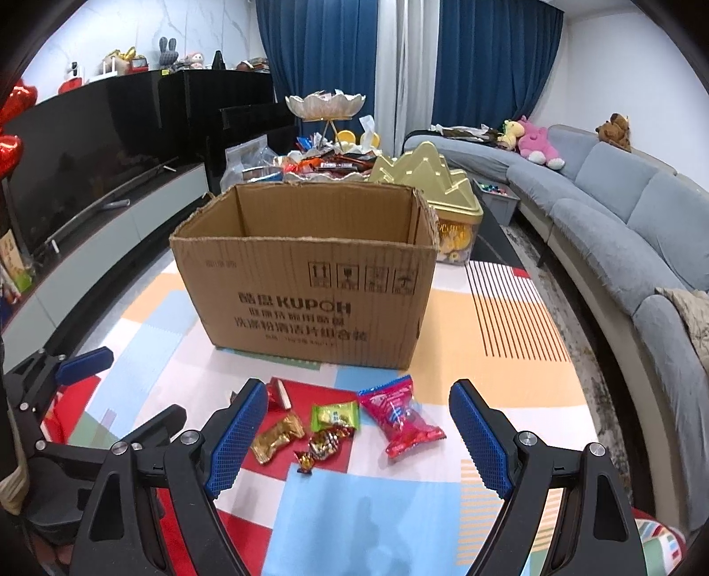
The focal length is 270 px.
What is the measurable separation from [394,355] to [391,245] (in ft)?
0.406

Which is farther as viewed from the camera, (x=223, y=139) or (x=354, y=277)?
(x=223, y=139)

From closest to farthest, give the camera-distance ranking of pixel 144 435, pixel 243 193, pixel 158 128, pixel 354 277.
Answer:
pixel 144 435, pixel 354 277, pixel 243 193, pixel 158 128

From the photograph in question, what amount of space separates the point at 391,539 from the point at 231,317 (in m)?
0.249

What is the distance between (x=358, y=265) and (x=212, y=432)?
148 millimetres

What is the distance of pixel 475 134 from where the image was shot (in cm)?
168.0

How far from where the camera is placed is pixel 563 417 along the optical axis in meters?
0.227

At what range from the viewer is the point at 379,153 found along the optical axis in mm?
597

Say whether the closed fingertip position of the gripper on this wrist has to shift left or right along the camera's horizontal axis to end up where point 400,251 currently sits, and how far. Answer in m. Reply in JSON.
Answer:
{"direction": "right", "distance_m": 0.028}

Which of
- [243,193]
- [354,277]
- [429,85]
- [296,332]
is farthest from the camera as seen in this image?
[429,85]

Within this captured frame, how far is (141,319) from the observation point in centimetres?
32.8

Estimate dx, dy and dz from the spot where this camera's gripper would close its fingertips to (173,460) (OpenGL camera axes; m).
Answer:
(-0.057, -0.010, 0.071)

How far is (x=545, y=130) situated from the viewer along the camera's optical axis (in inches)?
68.16

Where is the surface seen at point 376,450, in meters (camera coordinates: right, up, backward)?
(0.016, -0.129, -0.217)

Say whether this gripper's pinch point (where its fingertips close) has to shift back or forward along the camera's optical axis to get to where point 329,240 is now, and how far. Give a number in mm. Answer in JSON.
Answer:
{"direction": "forward", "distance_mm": 55}

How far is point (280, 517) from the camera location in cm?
16.6

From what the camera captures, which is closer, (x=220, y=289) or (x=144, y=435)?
(x=144, y=435)

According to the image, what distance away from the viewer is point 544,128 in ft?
5.734

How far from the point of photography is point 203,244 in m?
0.194

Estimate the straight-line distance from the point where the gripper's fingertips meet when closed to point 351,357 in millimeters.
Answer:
146

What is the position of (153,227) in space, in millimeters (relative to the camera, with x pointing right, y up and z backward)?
(-1087, 411, -1112)

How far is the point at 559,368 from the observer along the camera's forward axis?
0.279m

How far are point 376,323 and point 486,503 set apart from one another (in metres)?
0.194

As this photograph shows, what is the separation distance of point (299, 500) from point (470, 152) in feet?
6.513

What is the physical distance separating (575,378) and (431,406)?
213mm

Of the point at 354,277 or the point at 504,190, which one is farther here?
the point at 504,190

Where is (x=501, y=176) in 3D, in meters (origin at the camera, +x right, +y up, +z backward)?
(0.989, 0.887, -1.548)
